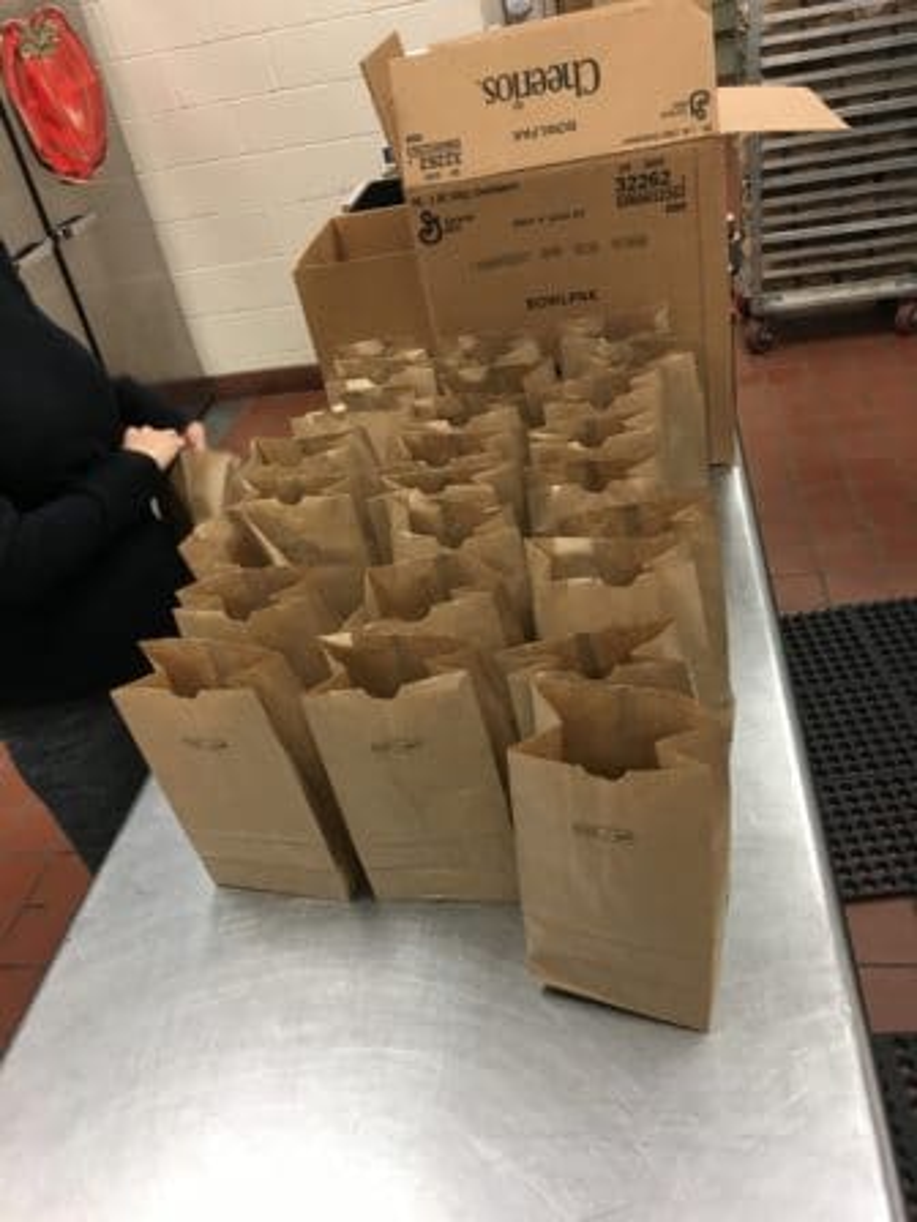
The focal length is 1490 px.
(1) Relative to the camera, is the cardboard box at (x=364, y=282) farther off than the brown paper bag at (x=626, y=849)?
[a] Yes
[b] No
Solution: a
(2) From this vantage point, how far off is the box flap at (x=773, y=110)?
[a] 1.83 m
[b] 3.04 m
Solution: a
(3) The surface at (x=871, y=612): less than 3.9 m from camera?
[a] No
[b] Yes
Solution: b
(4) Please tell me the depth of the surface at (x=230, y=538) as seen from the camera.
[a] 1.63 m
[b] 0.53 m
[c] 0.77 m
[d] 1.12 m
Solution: a
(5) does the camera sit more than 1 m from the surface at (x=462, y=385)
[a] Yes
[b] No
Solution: a
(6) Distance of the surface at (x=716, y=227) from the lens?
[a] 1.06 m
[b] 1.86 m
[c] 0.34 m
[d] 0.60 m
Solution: b
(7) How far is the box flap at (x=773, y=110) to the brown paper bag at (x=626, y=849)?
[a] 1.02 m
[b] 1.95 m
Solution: a
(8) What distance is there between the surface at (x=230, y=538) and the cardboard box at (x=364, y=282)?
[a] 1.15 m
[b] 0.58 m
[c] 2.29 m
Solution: b
